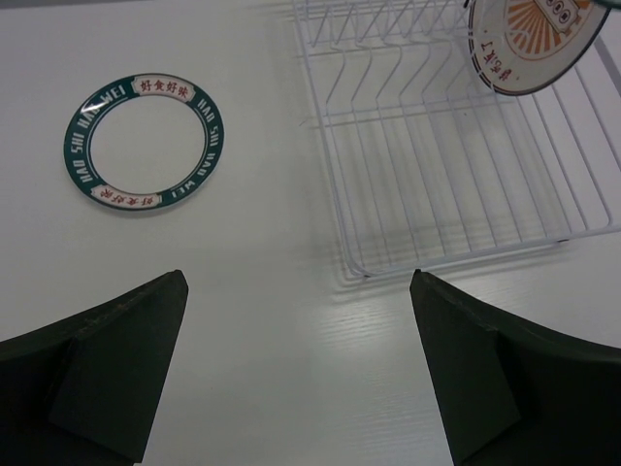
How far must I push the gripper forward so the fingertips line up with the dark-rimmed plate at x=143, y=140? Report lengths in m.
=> 0.290 m
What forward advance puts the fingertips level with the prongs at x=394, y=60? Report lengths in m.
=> 0.417 m
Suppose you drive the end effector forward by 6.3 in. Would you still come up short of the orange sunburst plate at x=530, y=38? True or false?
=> true
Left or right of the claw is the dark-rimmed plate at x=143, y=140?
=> left
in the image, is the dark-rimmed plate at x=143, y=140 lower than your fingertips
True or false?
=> false
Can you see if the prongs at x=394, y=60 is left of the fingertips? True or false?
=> false
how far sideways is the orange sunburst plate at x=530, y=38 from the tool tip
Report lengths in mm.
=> 247 mm to the right
